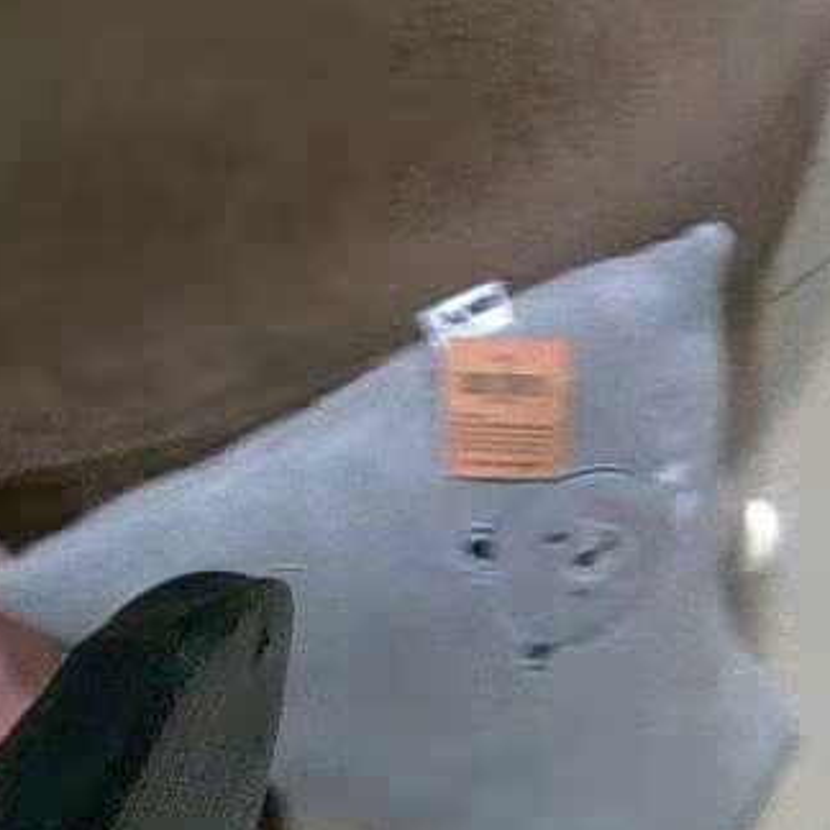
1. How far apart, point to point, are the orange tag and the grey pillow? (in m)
0.097 m
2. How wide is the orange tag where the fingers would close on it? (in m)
0.045 m
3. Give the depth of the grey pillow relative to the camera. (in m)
0.390 m
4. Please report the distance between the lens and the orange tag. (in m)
0.357 m
